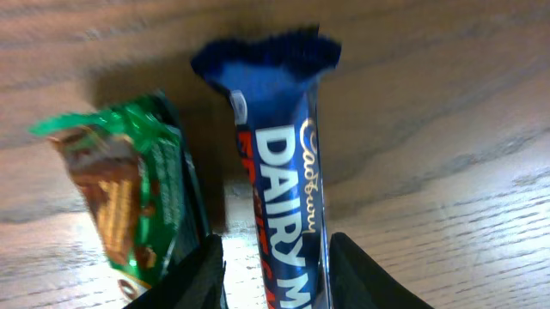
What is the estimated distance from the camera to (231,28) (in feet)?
0.28

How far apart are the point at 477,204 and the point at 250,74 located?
107 mm

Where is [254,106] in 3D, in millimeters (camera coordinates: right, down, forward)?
(-4, -11, 67)

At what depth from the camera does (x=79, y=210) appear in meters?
0.10

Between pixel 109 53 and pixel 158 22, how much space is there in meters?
0.02

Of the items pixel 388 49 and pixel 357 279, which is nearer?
pixel 357 279

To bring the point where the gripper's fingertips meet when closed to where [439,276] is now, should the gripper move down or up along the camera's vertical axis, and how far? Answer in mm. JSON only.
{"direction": "down", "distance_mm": 19}

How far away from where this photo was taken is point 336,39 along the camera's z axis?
0.09 metres

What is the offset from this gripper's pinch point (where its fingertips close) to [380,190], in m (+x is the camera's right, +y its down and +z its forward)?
(0.041, -0.021, 0.011)

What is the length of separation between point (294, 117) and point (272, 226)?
0.03 m

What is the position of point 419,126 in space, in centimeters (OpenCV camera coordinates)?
(5.3, -1.0, 10.0)

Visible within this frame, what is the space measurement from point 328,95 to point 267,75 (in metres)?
0.03

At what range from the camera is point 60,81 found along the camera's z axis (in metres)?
0.08

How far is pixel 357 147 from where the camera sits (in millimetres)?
100

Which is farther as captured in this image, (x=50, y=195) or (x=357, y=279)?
(x=50, y=195)

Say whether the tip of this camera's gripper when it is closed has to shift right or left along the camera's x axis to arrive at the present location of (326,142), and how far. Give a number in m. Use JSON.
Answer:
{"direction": "right", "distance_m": 0.019}

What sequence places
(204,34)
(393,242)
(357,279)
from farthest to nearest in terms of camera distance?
(393,242), (204,34), (357,279)

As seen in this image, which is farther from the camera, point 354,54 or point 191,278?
point 354,54

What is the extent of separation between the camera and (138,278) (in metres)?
0.07

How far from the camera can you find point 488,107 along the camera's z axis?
10.1 centimetres

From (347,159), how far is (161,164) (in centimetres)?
6.3

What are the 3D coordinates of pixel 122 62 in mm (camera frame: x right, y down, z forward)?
(-46, -28, 84)

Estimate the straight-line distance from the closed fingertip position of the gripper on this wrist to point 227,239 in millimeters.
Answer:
19

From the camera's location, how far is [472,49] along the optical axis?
9.5 centimetres

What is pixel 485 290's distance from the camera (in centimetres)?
12.4

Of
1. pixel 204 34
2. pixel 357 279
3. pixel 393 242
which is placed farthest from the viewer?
pixel 393 242

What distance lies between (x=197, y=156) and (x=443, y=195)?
95 millimetres
